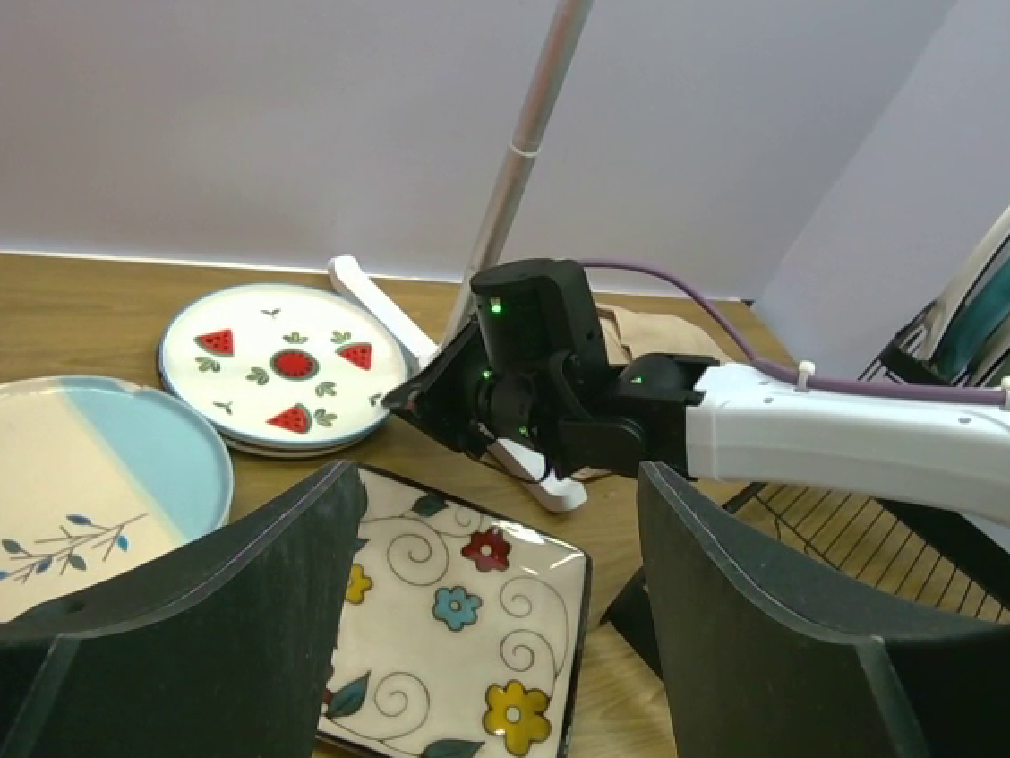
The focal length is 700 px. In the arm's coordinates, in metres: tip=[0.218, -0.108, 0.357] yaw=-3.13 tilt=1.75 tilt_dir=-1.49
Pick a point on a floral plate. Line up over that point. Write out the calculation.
Floral plate: pixel (452, 687)
Spot straight below the gripper: below the picture
Offset right in the picture ≈ 0.072 m
Offset up in the picture ≈ 0.132 m
Picture right, in the arm's axes = (cos(yaw), sin(yaw)) = (cos(-3.13), sin(-3.13)) = (-1.000, -0.012)
Picture up, in the arm's axes = (-sin(yaw), cos(yaw)) = (0.012, -1.000)
Move = offset right × picture right + offset up × picture up = 0.072 × (-1.000, -0.012) + 0.132 × (0.012, -1.000) = (-0.070, -0.133) m
Goal = tip + move = (0.218, -0.108) + (-0.070, -0.133) = (0.148, -0.241) m
Distance to move = √((-0.070)² + (-0.133)²) = 0.150 m
Lined up before moving (within 0.02 m)? 0.150 ≥ 0.02, so no
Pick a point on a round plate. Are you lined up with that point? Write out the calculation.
Round plate: pixel (81, 475)
Spot straight below the gripper: below the picture
Offset right in the picture ≈ -0.198 m
Offset up in the picture ≈ 0.218 m
Picture right, in the arm's axes = (cos(yaw), sin(yaw)) = (cos(-3.13), sin(-3.13)) = (-1.000, -0.012)
Picture up, in the arm's axes = (-sin(yaw), cos(yaw)) = (0.012, -1.000)
Move = offset right × picture right + offset up × picture up = -0.198 × (-1.000, -0.012) + 0.218 × (0.012, -1.000) = (0.201, -0.216) m
Goal = tip + move = (0.218, -0.108) + (0.201, -0.216) = (0.419, -0.324) m
Distance to move = √(0.201² + (-0.216)²) = 0.295 m
Lined up (within 0.02 m)? 0.295 ≥ 0.02, so no
